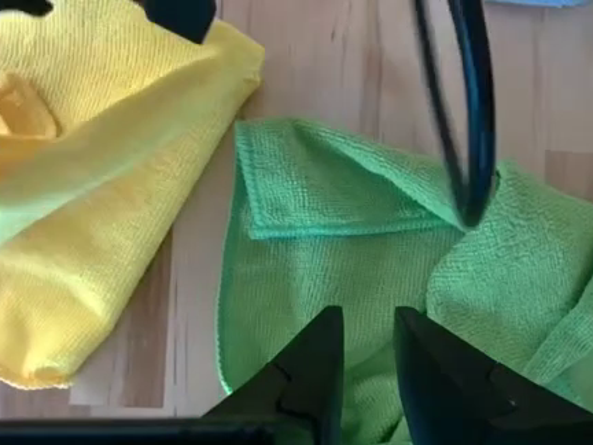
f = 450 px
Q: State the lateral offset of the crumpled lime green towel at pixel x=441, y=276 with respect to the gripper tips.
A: My estimate is 1.5 in right.
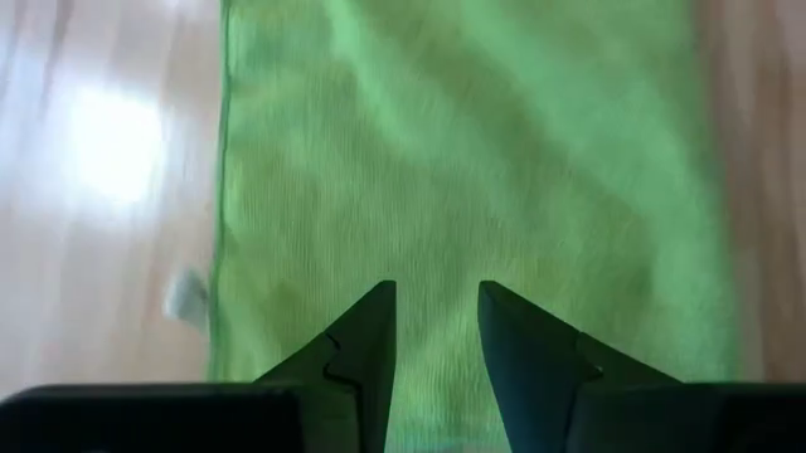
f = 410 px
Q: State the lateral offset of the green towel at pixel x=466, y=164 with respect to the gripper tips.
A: My estimate is 0.5 in right.
